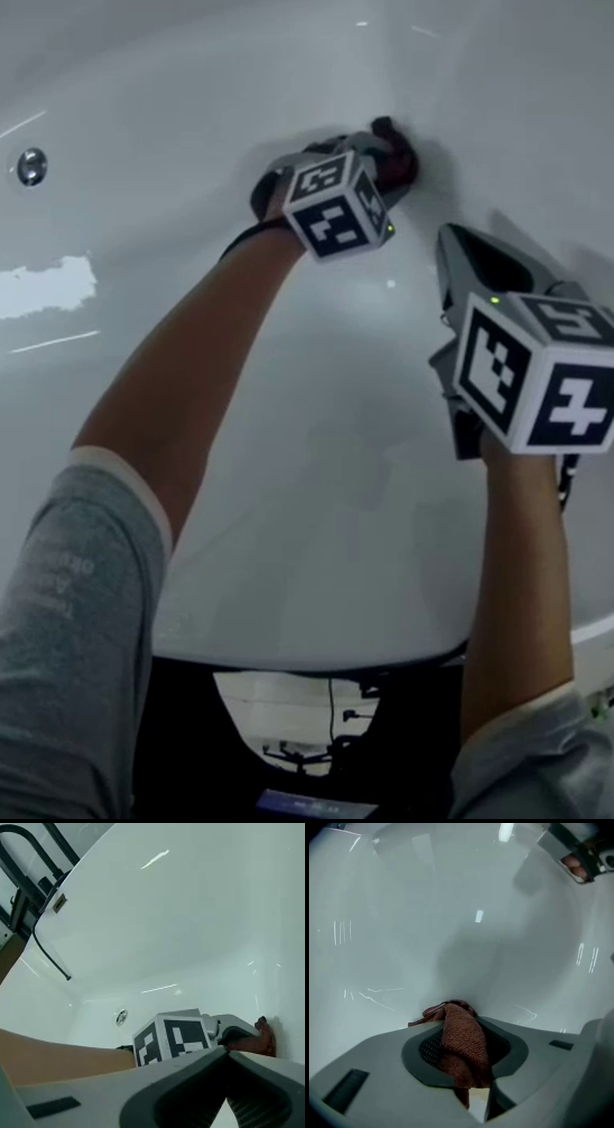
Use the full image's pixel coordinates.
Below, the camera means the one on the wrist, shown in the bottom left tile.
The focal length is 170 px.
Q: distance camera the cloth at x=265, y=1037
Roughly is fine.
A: Roughly 22 cm
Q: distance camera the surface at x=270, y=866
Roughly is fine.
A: Roughly 21 cm
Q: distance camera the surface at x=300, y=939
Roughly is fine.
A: Roughly 19 cm
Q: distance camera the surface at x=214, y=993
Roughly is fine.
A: Roughly 44 cm
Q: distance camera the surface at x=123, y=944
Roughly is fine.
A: Roughly 55 cm
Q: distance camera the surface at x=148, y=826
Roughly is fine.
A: Roughly 29 cm
